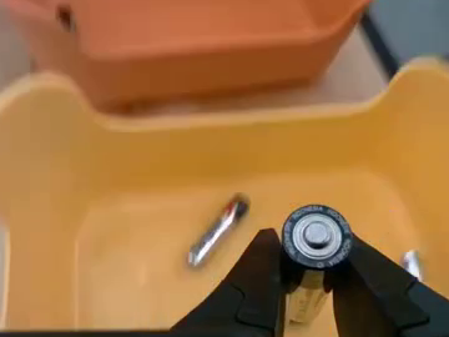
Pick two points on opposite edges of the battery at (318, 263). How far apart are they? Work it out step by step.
True size ≈ 1.2 cm
Edges: (283, 263), (341, 263)
Apparent size = 341 − 283 = 58 px
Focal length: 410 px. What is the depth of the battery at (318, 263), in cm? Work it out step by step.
Depth = focal length × true size / apparent size = 410 × 1.2 / 58 = 8.5 cm
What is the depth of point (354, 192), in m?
0.236
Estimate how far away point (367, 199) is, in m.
0.236
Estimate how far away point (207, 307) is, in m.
0.065
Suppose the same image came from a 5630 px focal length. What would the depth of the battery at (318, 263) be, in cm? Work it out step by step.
Depth = focal length × true size / apparent size = 5630 × 1.2 / 58 = 116.5 cm
